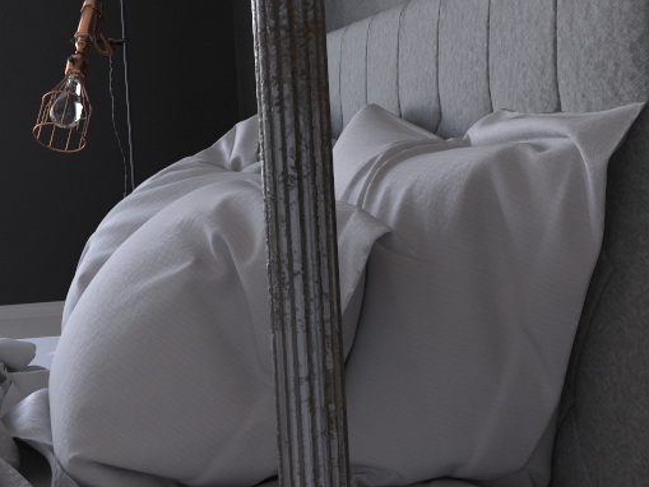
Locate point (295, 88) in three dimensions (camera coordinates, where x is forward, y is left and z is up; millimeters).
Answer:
(508, 13, 70)

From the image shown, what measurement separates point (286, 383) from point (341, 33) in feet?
6.98

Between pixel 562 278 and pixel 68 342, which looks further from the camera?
pixel 68 342

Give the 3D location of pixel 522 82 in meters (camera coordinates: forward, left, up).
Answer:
(1.52, -0.26, 0.21)

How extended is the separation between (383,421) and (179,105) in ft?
12.9

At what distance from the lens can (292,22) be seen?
505 mm

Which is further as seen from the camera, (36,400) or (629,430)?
(36,400)

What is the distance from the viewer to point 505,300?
1406 mm

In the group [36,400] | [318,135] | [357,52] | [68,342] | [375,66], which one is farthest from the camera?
[357,52]

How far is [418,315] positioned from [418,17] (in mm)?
740

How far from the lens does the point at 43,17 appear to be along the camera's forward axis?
5023 mm

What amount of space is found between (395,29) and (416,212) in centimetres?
74

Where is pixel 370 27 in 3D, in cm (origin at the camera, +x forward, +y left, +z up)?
(230, -9, 44)

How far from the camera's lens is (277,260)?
20.5 inches

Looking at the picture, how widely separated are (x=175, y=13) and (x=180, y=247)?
3.86 meters

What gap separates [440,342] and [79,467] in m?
0.47

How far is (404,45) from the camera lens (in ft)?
6.74

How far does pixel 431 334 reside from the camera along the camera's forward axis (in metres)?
1.41

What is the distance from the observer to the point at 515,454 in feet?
4.68

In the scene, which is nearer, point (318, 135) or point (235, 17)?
point (318, 135)

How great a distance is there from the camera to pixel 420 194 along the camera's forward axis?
57.7 inches

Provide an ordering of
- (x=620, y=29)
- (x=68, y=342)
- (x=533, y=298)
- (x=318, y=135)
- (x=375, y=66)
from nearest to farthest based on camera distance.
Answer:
(x=318, y=135) → (x=620, y=29) → (x=533, y=298) → (x=68, y=342) → (x=375, y=66)

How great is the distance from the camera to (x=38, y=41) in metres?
5.03
